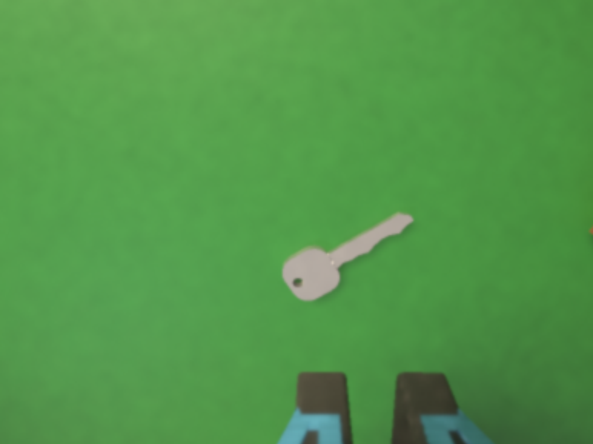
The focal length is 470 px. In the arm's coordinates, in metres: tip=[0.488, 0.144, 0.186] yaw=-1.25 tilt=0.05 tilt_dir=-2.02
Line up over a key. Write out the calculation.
Key: pixel (326, 263)
Where the gripper would land: (334, 238)
Offset right in the picture ≈ -0.003 m
Offset up in the picture ≈ -0.009 m
Picture right, in the arm's axes = (cos(yaw), sin(yaw)) = (cos(-1.25), sin(-1.25)) = (0.315, -0.949)
Picture up, in the arm's axes = (-sin(yaw), cos(yaw)) = (0.949, 0.315)
Move = offset right × picture right + offset up × picture up = -0.003 × (0.315, -0.949) + (-0.009) × (0.949, 0.315) = (-0.009, 0.000) m
New position = tip + move = (0.488, 0.144) + (-0.009, 0.000) = (0.479, 0.144) m
Distance to move = √((-0.009)² + 0.000²) = 0.009 m
Already lined up (within 0.02 m)? 0.009 < 0.02, so yes
